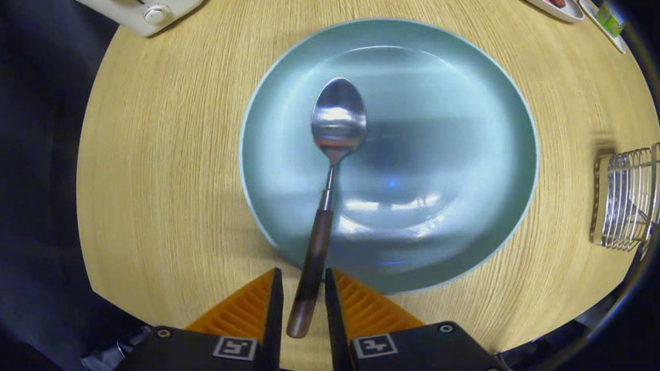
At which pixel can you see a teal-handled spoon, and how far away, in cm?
Teal-handled spoon not found
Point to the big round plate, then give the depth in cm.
[457, 137], 16.5 cm
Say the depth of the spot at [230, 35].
Around 20.8 cm
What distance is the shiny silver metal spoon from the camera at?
Around 17.1 cm
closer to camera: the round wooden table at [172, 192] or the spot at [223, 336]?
The spot at [223, 336]
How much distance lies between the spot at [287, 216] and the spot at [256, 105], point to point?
Around 9.4 cm
